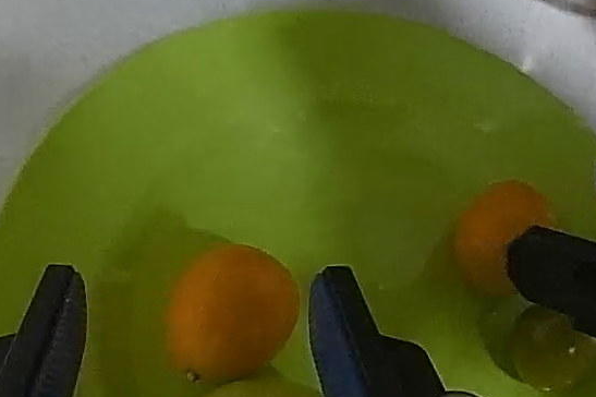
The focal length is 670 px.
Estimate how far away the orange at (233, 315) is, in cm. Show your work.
Real size: about 3.2 cm
Edges: (168, 299), (293, 331)
Size in pixels = sqrt((293 - 168)^2 + (331 - 299)^2) = 129 px
Depth = focal length * real size / size in pixels = 670 * 3.2 / 129 = 16.6 cm
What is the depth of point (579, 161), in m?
0.208
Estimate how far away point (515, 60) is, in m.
0.258
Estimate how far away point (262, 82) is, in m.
0.224
